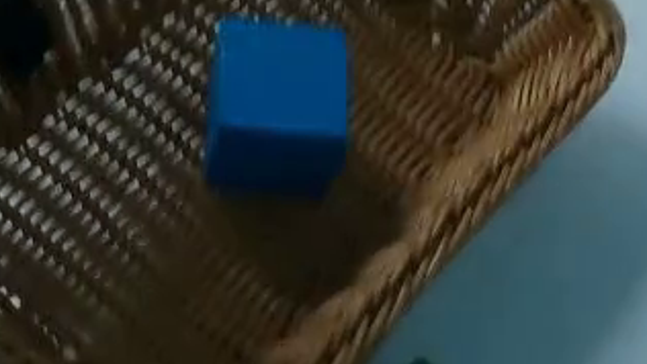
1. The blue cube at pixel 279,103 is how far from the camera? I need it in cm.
50.4 cm
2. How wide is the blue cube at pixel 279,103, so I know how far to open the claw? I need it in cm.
5.7 cm
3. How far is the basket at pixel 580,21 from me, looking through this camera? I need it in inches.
20.5 in
